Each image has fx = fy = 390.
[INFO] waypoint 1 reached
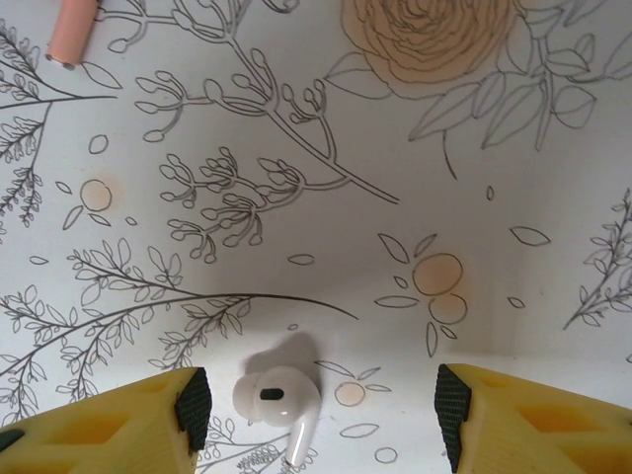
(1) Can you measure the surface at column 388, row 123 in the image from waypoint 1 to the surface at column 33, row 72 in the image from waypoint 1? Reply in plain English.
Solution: Around 9.2 centimeters, point to point.
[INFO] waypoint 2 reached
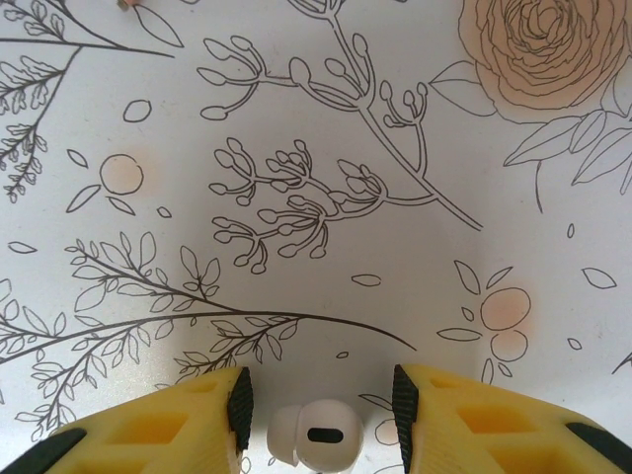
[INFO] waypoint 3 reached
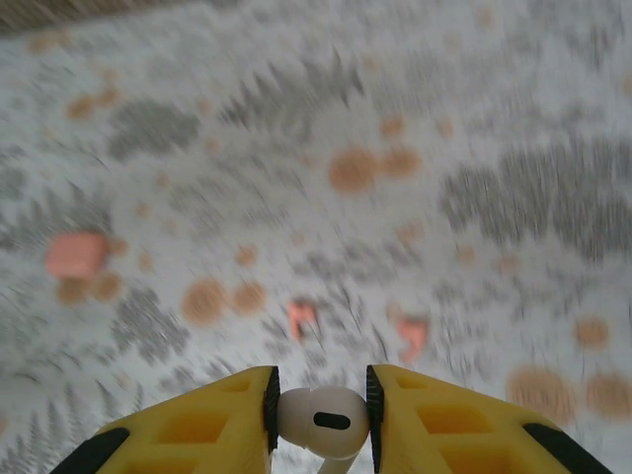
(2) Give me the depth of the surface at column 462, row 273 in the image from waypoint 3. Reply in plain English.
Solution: I'd say 28.6 centimeters.
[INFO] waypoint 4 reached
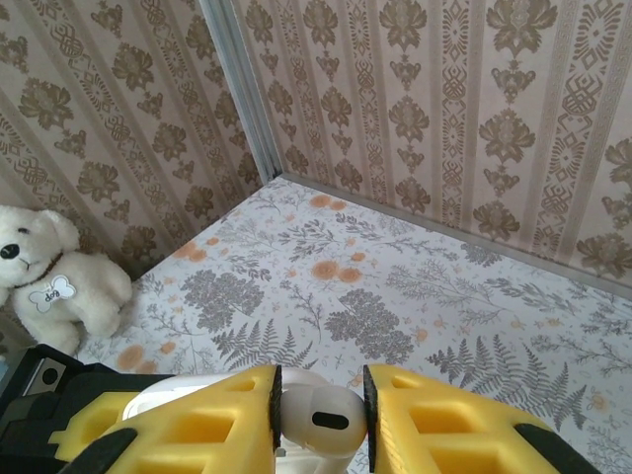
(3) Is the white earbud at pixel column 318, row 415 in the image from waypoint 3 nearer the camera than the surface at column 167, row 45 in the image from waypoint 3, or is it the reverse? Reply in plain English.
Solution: The white earbud at pixel column 318, row 415 in the image from waypoint 3, by the look of it.
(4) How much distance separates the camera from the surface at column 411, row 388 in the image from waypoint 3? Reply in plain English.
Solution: About 7.8 centimeters from the camera.
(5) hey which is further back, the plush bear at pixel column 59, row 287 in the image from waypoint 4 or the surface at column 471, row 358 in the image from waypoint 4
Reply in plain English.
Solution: The plush bear at pixel column 59, row 287 in the image from waypoint 4 is more distant.
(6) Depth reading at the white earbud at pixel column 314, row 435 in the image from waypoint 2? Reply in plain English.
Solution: About 8.5 centimeters.
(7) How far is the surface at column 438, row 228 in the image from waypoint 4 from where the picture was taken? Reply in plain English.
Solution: About 61.9 centimeters from the camera.
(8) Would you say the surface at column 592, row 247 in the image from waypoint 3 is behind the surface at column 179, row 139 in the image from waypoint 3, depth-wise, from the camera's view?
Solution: No.
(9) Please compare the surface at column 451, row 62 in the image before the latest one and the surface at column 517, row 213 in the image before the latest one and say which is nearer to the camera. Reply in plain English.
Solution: That's the surface at column 517, row 213 in the image before the latest one.
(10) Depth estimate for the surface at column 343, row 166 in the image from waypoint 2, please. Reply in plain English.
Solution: Roughly 8.4 centimeters from the viewpoint.
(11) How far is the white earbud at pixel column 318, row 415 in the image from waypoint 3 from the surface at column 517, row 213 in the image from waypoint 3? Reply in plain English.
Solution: Roughly 26.2 centimeters.
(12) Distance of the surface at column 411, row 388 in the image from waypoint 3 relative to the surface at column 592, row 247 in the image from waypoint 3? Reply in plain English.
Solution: Best guess: 26.0 centimeters.
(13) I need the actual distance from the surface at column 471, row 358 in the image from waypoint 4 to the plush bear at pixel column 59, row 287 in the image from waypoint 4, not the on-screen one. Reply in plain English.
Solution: Around 55.0 centimeters.
